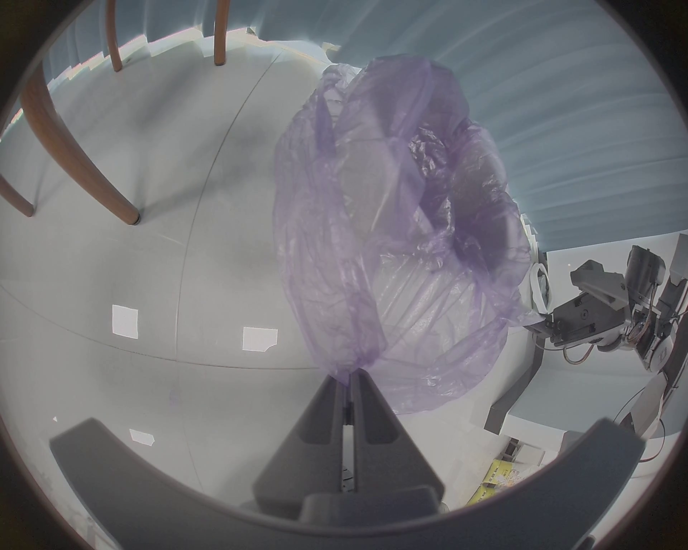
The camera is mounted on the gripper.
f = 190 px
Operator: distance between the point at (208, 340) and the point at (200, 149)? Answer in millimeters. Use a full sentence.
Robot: The actual distance between the point at (208, 340) and the point at (200, 149) is close to 319 mm.
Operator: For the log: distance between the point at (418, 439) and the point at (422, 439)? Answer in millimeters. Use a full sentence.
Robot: The segment joining the point at (418, 439) and the point at (422, 439) has a length of 21 mm.
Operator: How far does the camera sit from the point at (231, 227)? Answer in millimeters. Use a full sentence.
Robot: The point at (231, 227) lies at roughly 258 mm from the camera.
